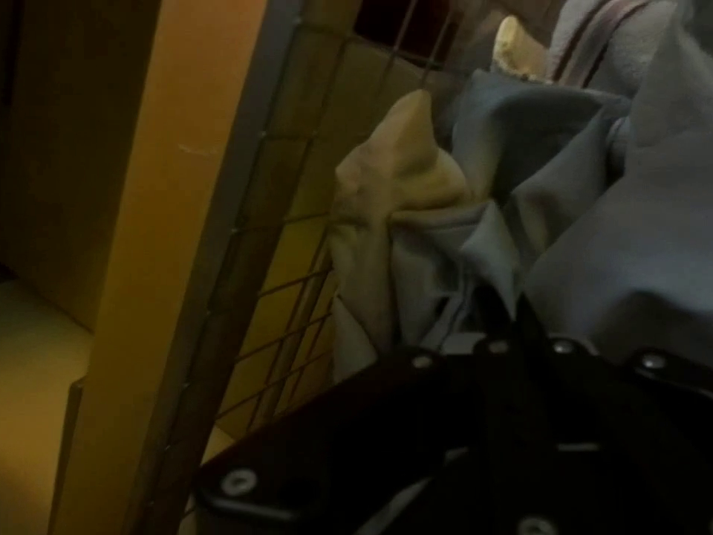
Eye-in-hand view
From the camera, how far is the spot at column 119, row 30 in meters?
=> approx. 0.710 metres
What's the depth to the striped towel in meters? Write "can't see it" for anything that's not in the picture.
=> approx. 0.233 metres
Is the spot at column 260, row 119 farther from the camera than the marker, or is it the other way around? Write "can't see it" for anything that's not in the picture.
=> can't see it
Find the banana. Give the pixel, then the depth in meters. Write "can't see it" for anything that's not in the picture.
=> can't see it
